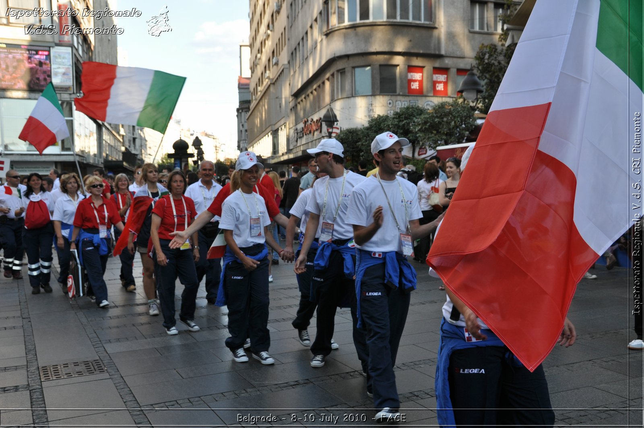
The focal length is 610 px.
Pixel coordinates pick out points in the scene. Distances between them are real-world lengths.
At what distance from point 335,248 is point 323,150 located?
0.98 meters

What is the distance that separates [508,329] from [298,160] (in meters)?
49.2

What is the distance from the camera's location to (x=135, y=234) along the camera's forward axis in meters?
9.09

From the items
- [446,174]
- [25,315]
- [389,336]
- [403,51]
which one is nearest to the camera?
[389,336]

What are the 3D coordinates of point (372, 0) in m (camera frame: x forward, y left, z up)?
(36.56, -3.03, 12.78)

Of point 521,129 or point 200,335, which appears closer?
point 521,129

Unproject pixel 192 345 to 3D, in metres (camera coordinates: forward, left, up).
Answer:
(6.76, 1.43, -1.45)

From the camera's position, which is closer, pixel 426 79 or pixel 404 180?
pixel 404 180

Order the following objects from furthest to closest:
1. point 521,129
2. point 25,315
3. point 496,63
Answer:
point 496,63, point 25,315, point 521,129

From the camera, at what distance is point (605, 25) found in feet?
8.52

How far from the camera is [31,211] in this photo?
35.7 feet

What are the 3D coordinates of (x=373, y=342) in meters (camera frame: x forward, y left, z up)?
(4.40, -0.37, -0.93)

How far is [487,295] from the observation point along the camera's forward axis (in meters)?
2.59

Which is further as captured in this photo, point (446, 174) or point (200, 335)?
point (446, 174)

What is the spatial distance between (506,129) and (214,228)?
6864 mm

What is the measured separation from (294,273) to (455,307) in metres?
9.44

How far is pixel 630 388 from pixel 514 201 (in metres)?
3.20

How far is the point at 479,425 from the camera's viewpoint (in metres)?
2.81

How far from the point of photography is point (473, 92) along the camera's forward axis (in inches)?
565

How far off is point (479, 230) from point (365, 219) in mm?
2050

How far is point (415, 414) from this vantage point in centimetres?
446

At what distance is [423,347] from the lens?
20.7 feet

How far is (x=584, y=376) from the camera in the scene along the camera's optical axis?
17.0 ft
